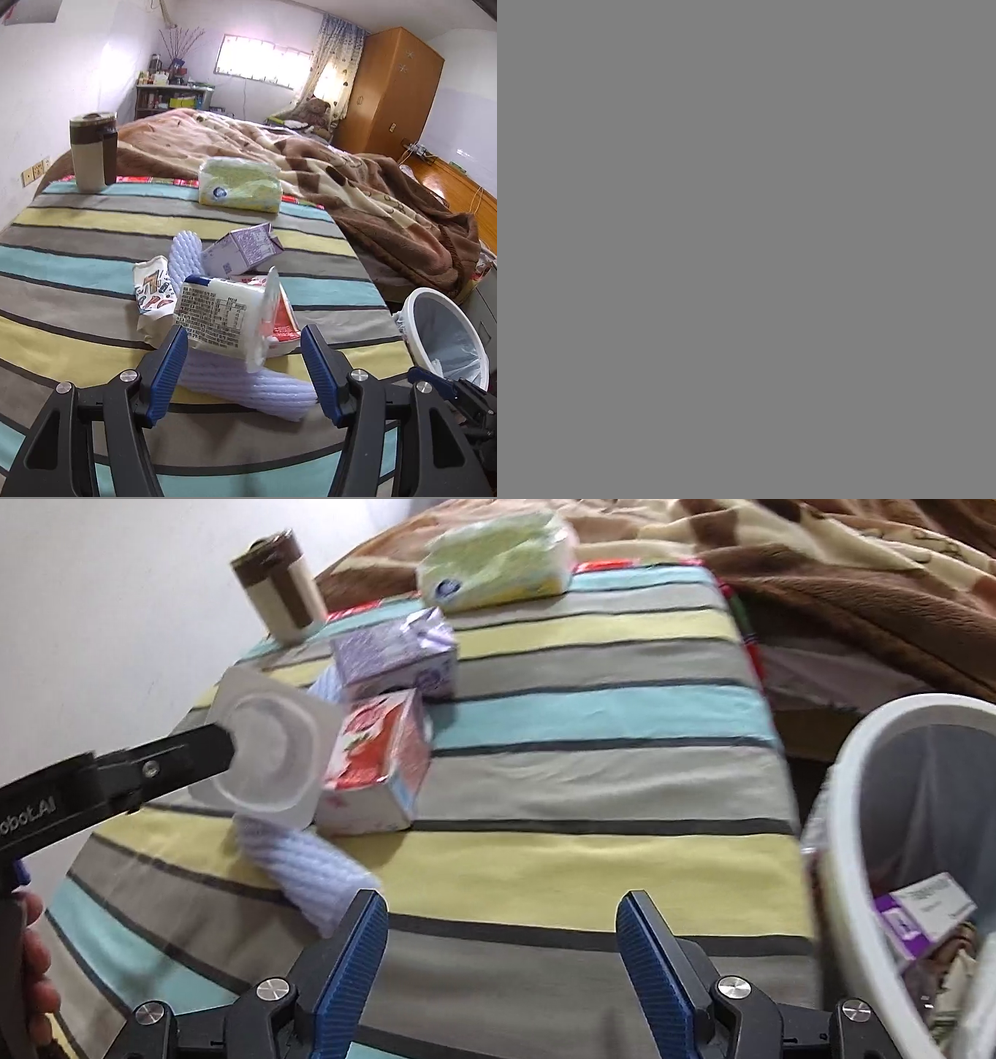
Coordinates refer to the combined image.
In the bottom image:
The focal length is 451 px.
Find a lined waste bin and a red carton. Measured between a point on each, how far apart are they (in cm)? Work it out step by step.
Lined waste bin: at (852, 772), depth ~ 15.0 cm
Red carton: at (381, 765), depth ~ 20.0 cm
Offset in the image plane ~ 20.7 cm
Depth offset = 20.0 - 15.0 = 5.0 cm
Distance = sqrt(offset in the image plane**2 + depth offset**2) = sqrt(20.7**2 + 5.0**2) = 21.3 cm
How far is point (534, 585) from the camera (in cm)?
35.1
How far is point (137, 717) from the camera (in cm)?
95.0
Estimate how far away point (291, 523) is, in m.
1.32
